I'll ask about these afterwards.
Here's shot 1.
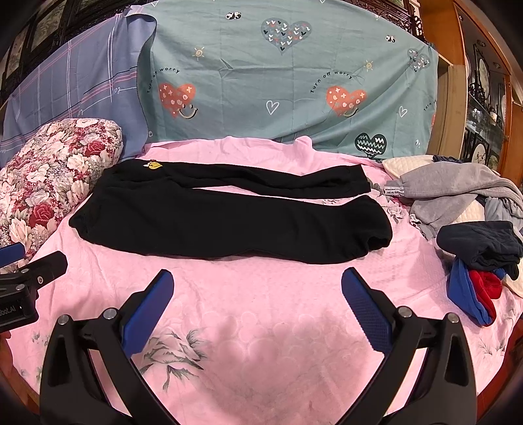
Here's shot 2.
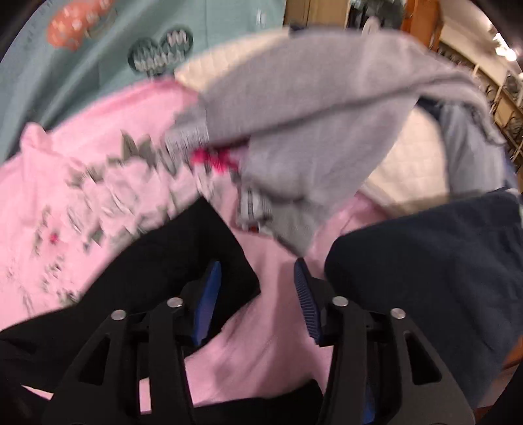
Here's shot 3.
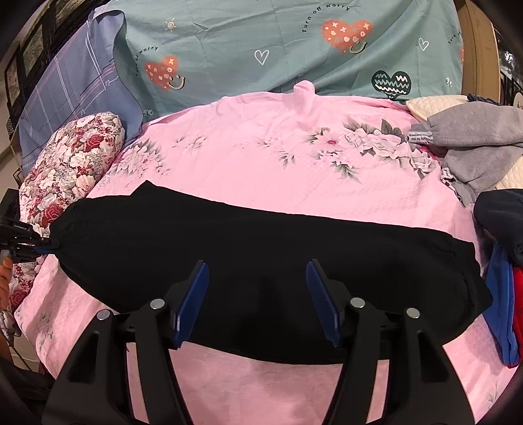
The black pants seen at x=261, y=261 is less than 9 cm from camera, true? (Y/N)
N
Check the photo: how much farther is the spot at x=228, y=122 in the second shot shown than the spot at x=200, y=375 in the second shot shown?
Around 9.1 cm
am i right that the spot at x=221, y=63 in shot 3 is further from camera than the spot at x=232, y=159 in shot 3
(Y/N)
Y
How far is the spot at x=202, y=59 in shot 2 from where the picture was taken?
Around 24.8 cm
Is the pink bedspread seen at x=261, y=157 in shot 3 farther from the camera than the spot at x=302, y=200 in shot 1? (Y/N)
N
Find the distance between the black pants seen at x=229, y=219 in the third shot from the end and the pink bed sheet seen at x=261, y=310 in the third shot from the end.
Around 18.8 cm
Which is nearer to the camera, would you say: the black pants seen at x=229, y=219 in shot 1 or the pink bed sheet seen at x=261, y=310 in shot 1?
The pink bed sheet
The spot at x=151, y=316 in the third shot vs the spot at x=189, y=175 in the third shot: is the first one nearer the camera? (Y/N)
Y
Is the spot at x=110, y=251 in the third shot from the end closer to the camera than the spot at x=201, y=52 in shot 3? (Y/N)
Y
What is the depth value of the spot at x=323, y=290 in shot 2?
Around 8.9 cm
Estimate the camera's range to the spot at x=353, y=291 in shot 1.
Around 9.5 cm
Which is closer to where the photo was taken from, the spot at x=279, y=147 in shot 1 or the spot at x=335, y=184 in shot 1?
The spot at x=335, y=184 in shot 1
